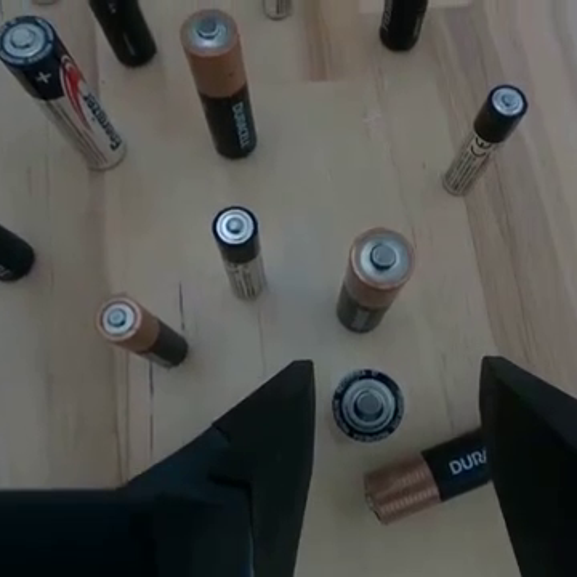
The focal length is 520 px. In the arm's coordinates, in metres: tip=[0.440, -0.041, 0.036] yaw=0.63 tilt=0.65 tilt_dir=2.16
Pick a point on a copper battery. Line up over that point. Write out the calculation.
Copper battery: pixel (132, 327)
Spot straight below the gripper: (387, 381)
Error right in the picture ≈ -0.053 m
Error up in the picture ≈ 0.010 m
Picture right, in the arm's axes = (cos(yaw), sin(yaw)) = (cos(0.63), sin(0.63)) = (0.808, 0.589)
Picture up, in the arm's axes = (-sin(yaw), cos(yaw)) = (-0.589, 0.808)
Move = error right · picture right + error up · picture up = -0.053 · (0.808, 0.589) + 0.010 · (-0.589, 0.808) = (-0.049, -0.023) m
Goal = tip + move = (0.440, -0.041) + (-0.049, -0.023) = (0.391, -0.064) m
Distance to move = √((-0.049)² + (-0.023)²) = 0.054 m
Lined up to begin with (within 0.02 m)? 0.054 ≥ 0.02, so no
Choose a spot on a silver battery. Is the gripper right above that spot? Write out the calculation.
Silver battery: pixel (234, 225)
Spot straight below the gripper: (387, 381)
Error right in the picture ≈ -0.033 m
Error up in the picture ≈ 0.034 m
Picture right, in the arm's axes = (cos(yaw), sin(yaw)) = (cos(0.63), sin(0.63)) = (0.808, 0.589)
Picture up, in the arm's axes = (-sin(yaw), cos(yaw)) = (-0.589, 0.808)
Move = error right · picture right + error up · picture up = -0.033 · (0.808, 0.589) + 0.034 · (-0.589, 0.808) = (-0.047, 0.008) m
Goal = tip + move = (0.440, -0.041) + (-0.047, 0.008) = (0.393, -0.033) m
Distance to move = √((-0.047)² + 0.008²) = 0.048 m
Lined up (within 0.02 m)? 0.048 ≥ 0.02, so no
